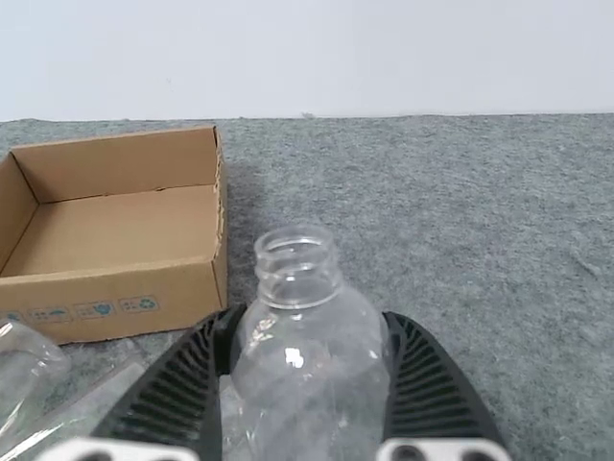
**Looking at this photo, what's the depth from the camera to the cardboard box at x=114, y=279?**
8.7 in.

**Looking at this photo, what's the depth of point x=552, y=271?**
11.2 in.

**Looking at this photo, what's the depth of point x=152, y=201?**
13.8 in.

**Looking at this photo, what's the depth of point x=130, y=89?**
17.6 in.

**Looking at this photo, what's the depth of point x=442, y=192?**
13.9 in.

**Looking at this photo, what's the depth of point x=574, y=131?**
16.7 in.

